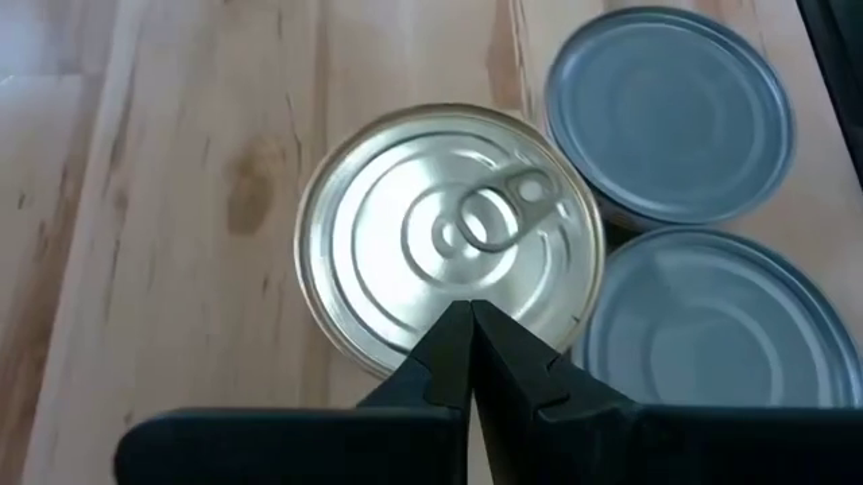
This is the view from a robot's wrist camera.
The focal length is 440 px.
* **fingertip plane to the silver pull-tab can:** 1.6 cm
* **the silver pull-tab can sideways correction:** 0.5 cm to the left
